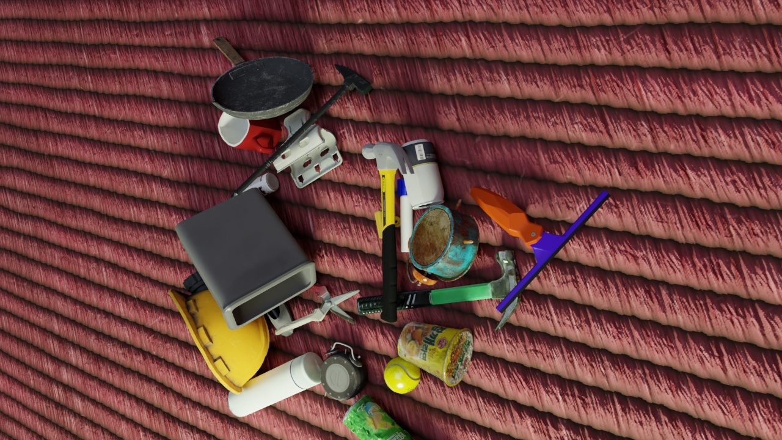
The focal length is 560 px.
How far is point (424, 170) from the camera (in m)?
0.96
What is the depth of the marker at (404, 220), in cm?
103.0
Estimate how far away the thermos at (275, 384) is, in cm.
115.9
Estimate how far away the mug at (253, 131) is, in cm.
115.7
